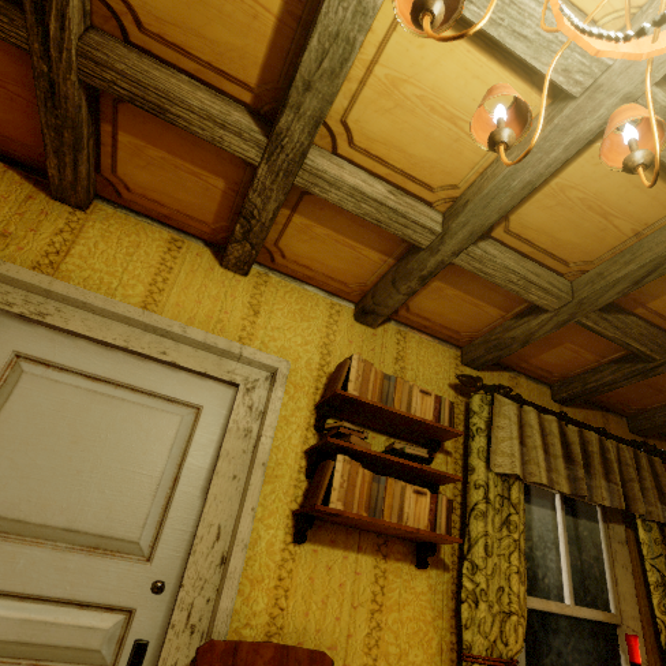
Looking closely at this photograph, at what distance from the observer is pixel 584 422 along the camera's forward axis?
3246mm

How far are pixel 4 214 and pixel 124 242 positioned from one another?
1.65ft

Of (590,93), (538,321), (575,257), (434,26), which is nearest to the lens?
(434,26)

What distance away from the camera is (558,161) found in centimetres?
162

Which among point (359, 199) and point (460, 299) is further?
point (460, 299)

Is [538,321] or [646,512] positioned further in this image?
[646,512]

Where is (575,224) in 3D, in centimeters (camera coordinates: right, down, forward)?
(111, -49, 199)

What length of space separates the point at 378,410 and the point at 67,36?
192cm

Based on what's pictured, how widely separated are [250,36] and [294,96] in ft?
0.79

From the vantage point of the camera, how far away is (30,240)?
6.90 feet

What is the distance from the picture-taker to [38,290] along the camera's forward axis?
1.99 m

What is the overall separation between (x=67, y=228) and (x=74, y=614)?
1698 mm

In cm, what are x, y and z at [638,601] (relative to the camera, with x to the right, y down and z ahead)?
(199, 176, 271)

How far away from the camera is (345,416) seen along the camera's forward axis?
2372 mm

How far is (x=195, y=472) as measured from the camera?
6.57 ft

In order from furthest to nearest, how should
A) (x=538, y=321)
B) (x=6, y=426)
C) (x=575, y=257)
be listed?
(x=538, y=321), (x=575, y=257), (x=6, y=426)

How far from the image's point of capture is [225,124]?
1742 mm

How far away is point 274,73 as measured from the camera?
1.66 m

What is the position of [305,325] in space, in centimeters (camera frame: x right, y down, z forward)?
(-16, -4, 255)

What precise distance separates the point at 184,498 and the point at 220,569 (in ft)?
1.11

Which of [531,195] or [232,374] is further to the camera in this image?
[232,374]

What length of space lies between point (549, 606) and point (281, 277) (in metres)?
2.49

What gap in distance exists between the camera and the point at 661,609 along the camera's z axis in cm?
257
